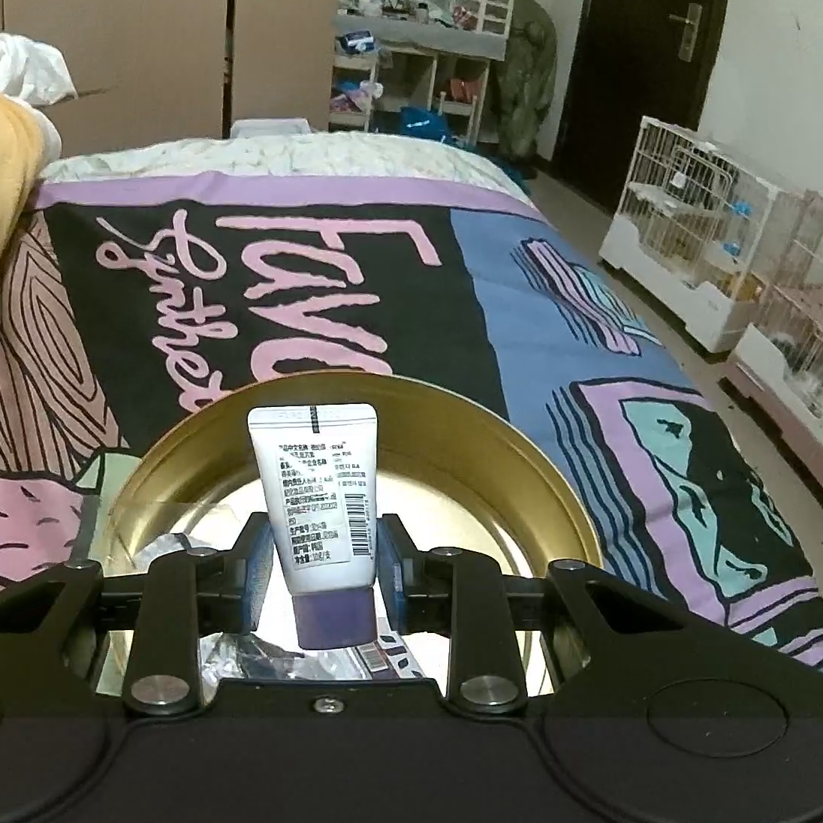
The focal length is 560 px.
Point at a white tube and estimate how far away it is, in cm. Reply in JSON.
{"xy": [316, 456], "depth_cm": 13.1}
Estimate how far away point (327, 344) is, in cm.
51.0
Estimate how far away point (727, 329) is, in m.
1.447
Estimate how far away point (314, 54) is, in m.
1.842
